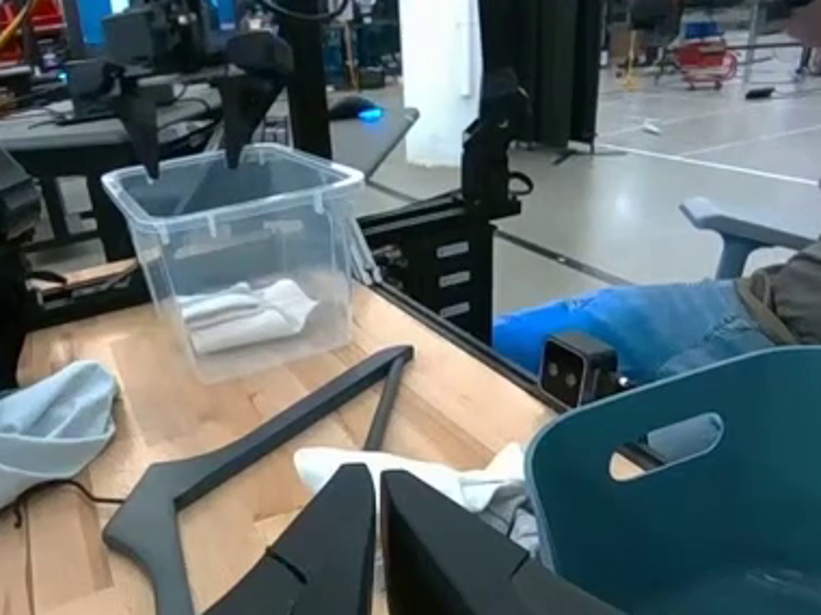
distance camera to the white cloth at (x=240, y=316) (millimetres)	581
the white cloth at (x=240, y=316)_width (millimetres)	52
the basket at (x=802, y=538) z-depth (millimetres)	347
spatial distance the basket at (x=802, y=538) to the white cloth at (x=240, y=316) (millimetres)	405
